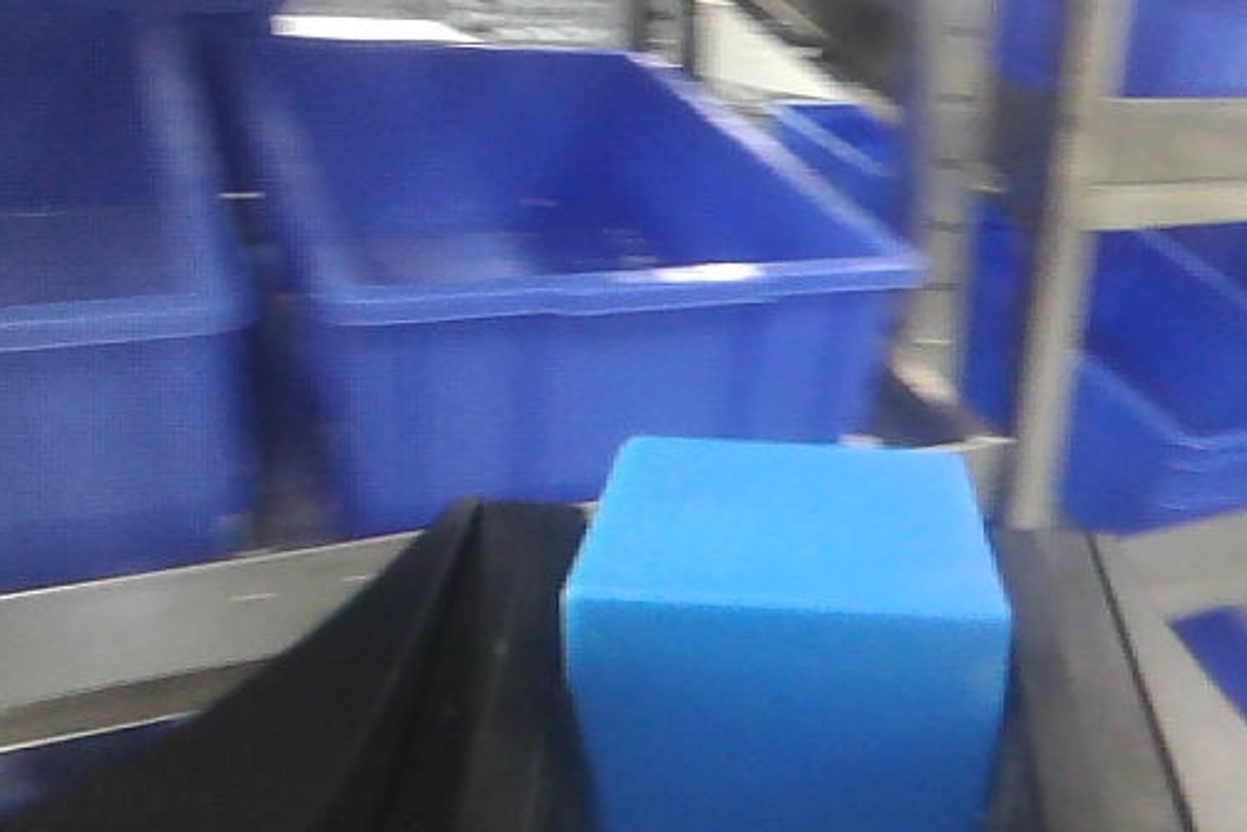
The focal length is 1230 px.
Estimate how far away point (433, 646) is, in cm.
9.0
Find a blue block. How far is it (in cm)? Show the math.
Location: (791, 607)
Endpoints: (575, 695), (997, 714)
Size in the image = √((997 - 575)² + (714 - 695)²) = 422 px
Actual size ≈ 3.2 cm
Distance from the camera = focal length · actual size / size in the image = 1230 · 3.2 / 422 = 9.3 cm
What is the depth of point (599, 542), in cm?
9.6
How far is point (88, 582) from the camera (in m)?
0.624
